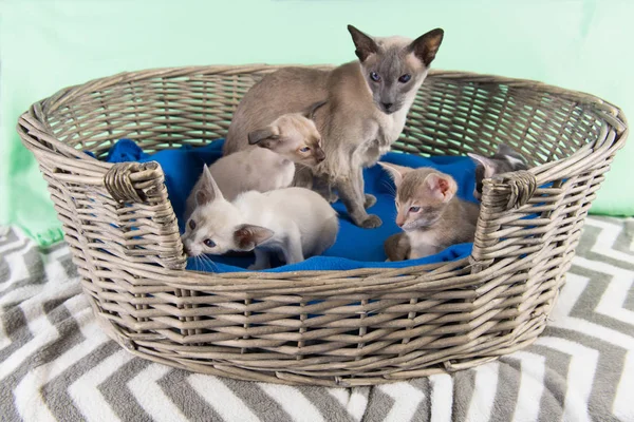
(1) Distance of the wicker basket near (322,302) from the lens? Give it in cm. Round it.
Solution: 92 centimetres
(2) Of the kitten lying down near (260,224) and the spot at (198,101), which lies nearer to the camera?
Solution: the kitten lying down near (260,224)
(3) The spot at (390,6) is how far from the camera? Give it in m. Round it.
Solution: 1.51 metres
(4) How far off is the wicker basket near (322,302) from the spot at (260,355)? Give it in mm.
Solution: 103 millimetres
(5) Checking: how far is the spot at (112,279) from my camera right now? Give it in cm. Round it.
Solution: 99 centimetres
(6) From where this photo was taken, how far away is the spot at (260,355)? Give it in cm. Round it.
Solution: 95 centimetres
